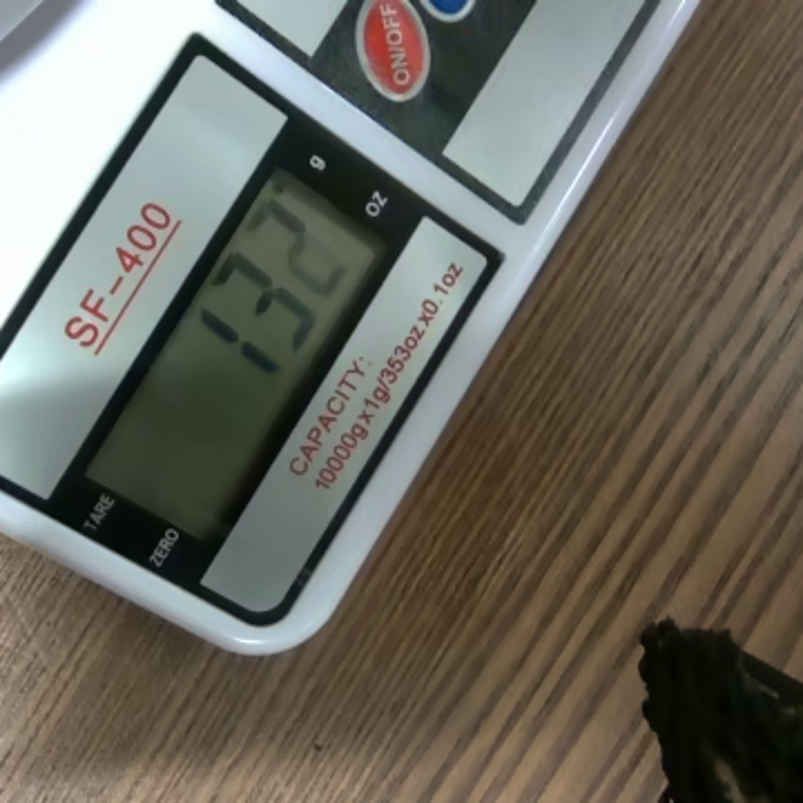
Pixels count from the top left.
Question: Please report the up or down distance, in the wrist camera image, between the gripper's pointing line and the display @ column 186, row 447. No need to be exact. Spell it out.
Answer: Up by two centimetres.

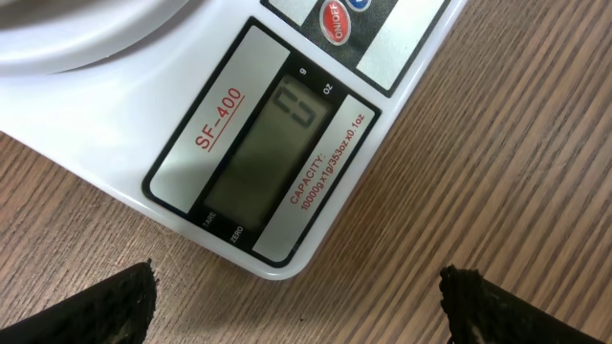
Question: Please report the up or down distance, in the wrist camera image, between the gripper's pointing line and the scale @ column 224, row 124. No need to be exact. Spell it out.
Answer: Up by four centimetres.

